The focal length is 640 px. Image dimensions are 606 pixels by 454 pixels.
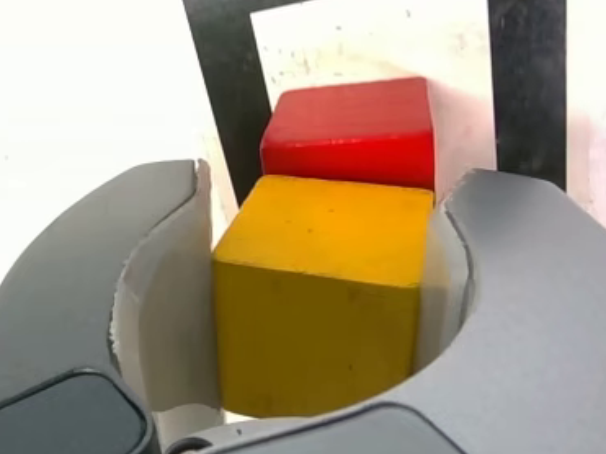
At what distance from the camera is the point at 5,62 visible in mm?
192

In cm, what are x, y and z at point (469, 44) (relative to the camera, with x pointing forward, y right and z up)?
(17.7, 4.4, 4.8)

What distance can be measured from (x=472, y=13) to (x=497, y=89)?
22mm

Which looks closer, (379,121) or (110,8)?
(379,121)

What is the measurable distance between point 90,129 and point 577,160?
146 millimetres

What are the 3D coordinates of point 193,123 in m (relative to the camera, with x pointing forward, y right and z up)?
(0.196, -0.034, 0.032)

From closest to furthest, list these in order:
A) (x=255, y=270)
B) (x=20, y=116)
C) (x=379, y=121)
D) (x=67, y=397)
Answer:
(x=67, y=397) → (x=255, y=270) → (x=379, y=121) → (x=20, y=116)

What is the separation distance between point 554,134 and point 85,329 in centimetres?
15.1

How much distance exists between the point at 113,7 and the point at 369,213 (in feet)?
0.343

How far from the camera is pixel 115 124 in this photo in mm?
199

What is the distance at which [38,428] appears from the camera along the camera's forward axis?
0.066 m

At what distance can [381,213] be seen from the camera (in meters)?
0.130

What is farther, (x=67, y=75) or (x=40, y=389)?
(x=67, y=75)

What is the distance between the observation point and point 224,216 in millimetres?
212

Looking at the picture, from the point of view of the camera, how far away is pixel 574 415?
0.064 m

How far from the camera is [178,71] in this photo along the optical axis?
0.188m

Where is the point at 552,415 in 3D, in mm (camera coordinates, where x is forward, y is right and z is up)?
(64, 24, -18)

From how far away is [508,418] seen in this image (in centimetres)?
6.4

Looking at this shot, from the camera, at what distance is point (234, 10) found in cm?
17.8

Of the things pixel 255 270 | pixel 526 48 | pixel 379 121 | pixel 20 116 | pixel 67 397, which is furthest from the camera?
pixel 20 116

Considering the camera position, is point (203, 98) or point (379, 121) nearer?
point (379, 121)

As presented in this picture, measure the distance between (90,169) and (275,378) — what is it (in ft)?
0.395

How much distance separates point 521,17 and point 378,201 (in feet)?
0.243
